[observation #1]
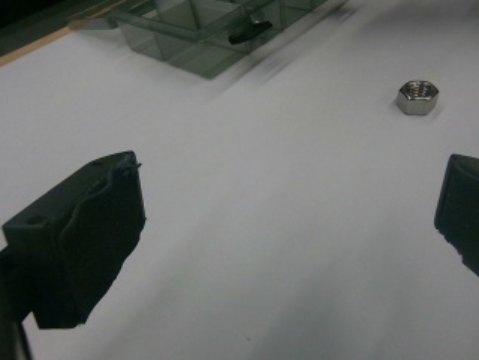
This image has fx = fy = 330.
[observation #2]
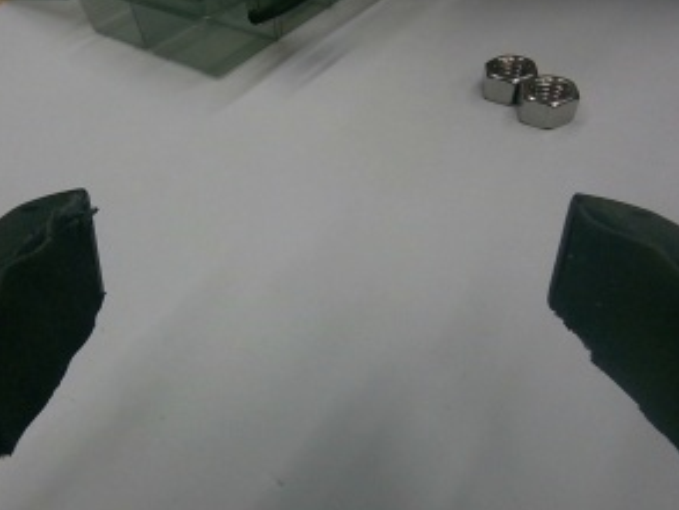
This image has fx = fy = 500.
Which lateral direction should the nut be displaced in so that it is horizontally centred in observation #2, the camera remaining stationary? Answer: left
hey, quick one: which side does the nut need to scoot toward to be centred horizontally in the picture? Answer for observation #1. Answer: left
